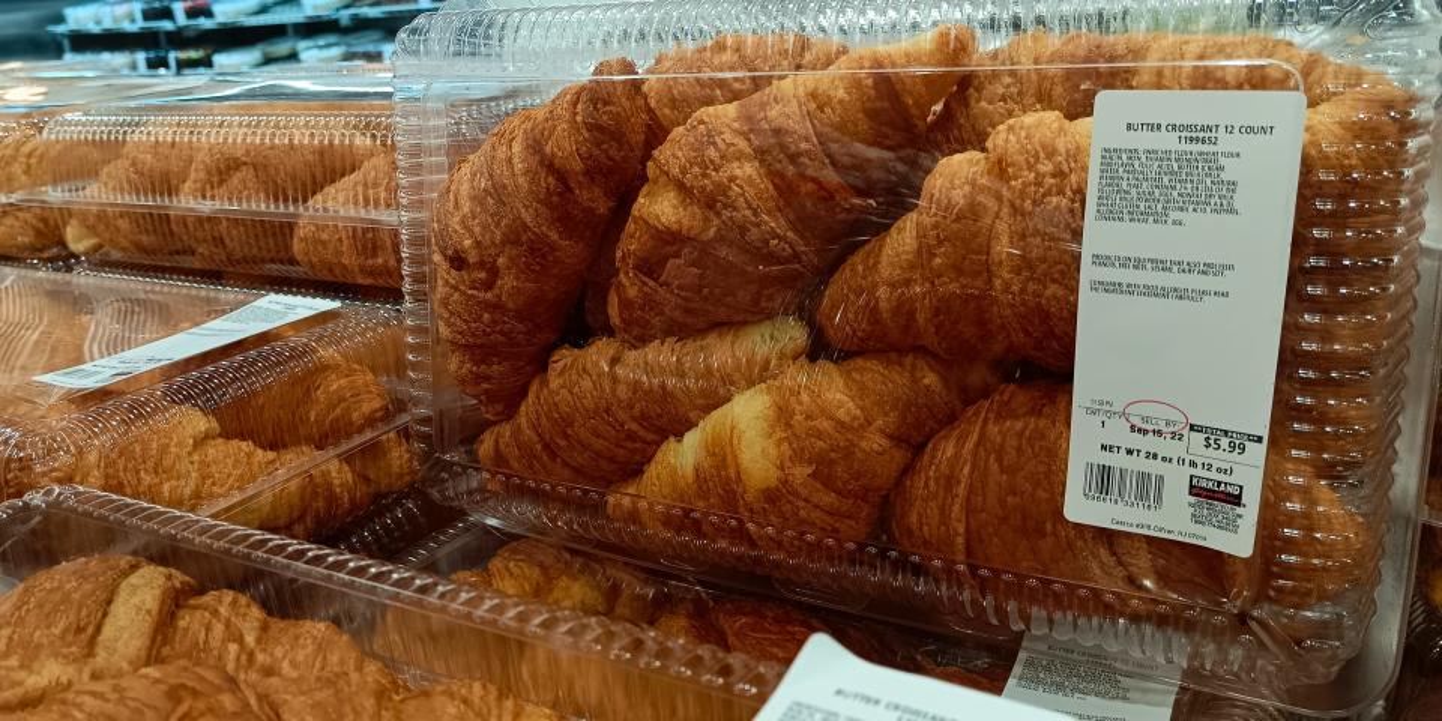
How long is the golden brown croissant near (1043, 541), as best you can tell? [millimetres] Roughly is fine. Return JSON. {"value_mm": 152}
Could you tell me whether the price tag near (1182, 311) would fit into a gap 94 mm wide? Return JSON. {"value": true}
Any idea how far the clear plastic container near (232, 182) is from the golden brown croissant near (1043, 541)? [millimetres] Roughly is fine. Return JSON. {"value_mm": 569}
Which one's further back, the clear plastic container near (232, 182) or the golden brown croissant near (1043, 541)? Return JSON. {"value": "clear plastic container"}
